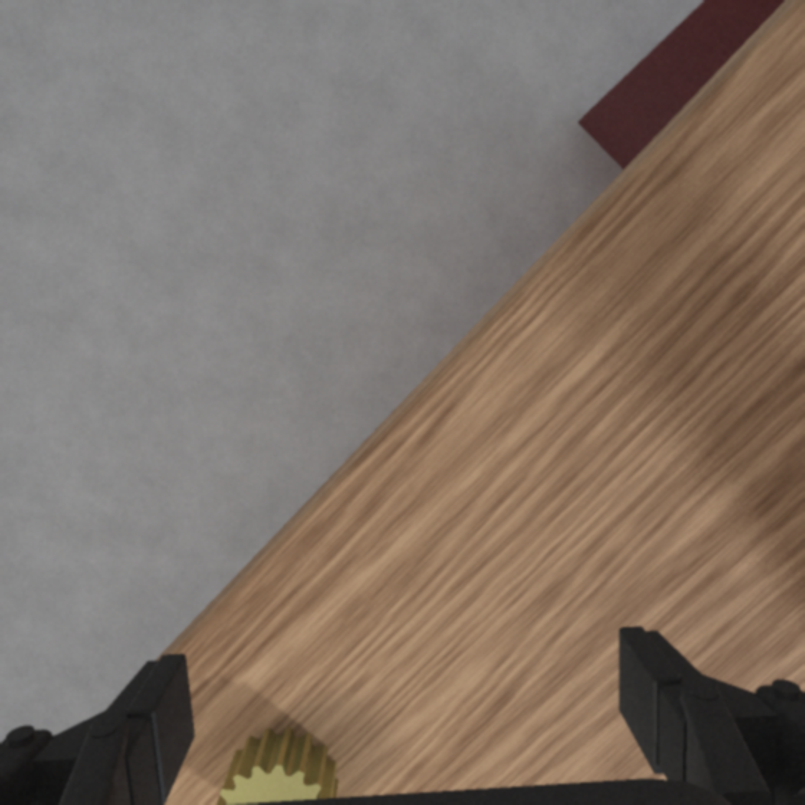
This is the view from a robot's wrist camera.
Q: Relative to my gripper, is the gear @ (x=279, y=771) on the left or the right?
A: Left.
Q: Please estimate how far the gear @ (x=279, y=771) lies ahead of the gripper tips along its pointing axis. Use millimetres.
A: 97 millimetres.
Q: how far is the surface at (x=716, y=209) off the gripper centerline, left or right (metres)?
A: Right: 0.116 metres.
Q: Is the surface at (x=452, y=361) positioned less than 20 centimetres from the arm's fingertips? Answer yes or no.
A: Yes.
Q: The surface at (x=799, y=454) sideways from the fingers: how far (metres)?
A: Right: 0.156 metres.
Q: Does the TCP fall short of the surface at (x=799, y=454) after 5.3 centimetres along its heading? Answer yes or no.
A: Yes.
